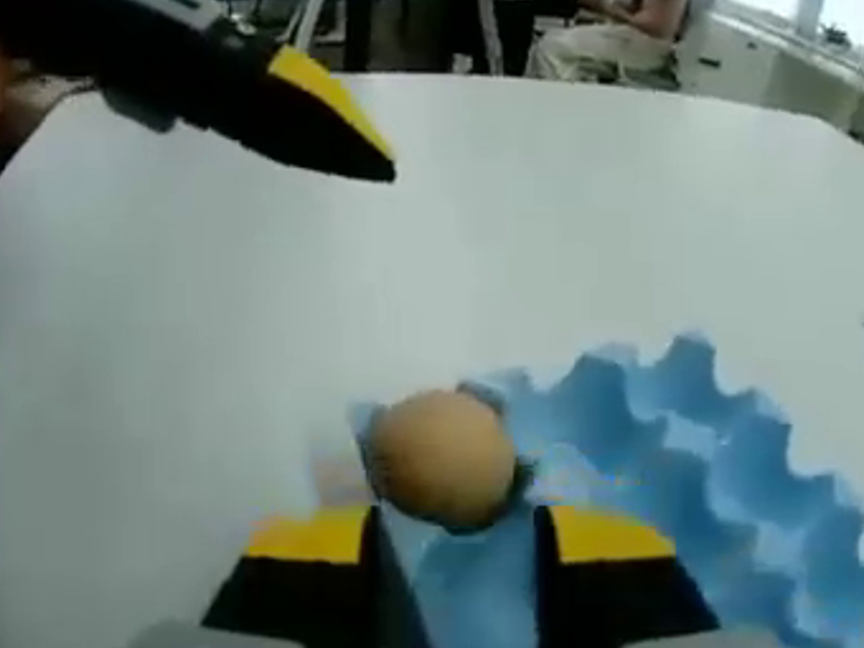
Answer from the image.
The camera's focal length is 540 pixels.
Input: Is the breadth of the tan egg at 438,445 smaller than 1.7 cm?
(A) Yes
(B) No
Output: B
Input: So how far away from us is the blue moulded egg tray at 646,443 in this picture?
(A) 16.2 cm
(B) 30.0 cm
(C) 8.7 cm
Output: A
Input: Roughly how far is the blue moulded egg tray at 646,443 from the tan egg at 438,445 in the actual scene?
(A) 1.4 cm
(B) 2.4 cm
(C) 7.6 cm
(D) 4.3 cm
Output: C
